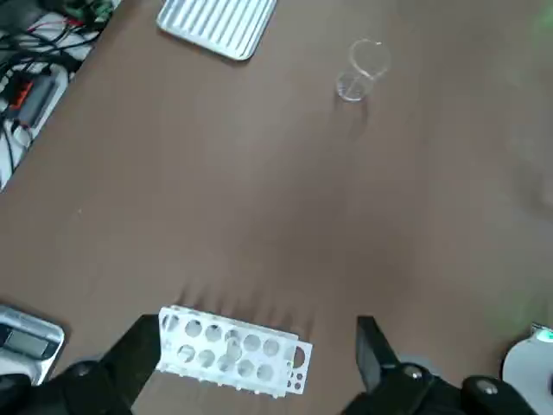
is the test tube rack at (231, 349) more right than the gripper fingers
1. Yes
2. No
2
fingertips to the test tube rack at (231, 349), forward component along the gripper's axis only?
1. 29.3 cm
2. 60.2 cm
1
